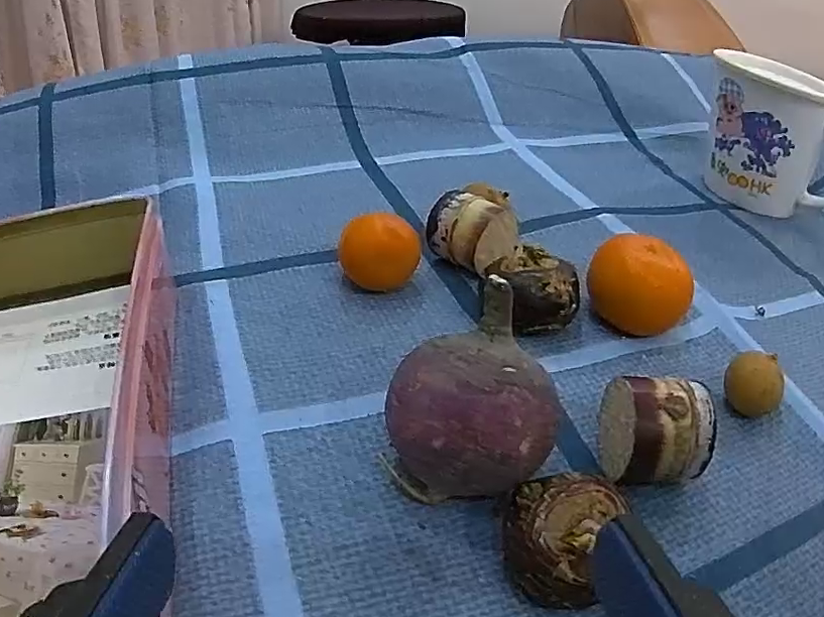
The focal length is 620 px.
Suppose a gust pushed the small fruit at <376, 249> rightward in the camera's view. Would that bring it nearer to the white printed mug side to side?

Yes

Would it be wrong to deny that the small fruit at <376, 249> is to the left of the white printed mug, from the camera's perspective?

Yes

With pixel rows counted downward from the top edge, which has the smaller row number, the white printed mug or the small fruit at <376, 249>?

The white printed mug

